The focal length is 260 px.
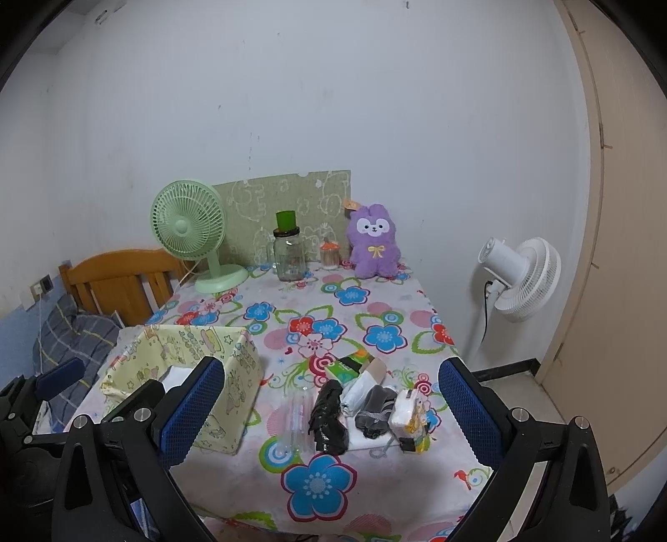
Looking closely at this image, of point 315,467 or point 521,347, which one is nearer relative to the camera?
point 315,467

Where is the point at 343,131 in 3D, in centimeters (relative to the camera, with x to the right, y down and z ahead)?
(3.4, -44.6, 64.7)

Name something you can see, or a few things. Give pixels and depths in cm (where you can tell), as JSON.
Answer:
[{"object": "black rolled cloth", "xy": [329, 417], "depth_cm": 26.1}, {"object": "yellow cartoon-print storage box", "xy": [239, 379], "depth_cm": 29.6}, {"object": "clear plastic packet", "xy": [296, 421]}, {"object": "grey rolled cloth", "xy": [375, 410], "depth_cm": 25.3}, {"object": "green tissue pack", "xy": [348, 365], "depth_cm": 36.3}, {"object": "white floor fan", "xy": [520, 279], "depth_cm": 62.3}]

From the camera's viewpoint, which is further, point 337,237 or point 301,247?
point 337,237

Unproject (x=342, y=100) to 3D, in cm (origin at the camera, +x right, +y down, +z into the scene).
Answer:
(3.2, -53.5, 60.2)

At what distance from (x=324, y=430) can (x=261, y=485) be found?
0.106 metres

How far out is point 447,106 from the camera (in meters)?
0.591

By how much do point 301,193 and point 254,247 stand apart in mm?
233

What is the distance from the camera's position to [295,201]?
744 millimetres

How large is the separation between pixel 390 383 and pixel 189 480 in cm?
31.6

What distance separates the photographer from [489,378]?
111.8 cm

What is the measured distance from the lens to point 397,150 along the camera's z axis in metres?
0.667

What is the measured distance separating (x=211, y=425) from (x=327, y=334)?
0.957ft

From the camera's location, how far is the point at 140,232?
30.03 inches

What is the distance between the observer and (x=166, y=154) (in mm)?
648

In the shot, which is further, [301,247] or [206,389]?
[301,247]

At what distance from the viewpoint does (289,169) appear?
69.9 cm

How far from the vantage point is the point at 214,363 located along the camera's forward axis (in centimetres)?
10.0
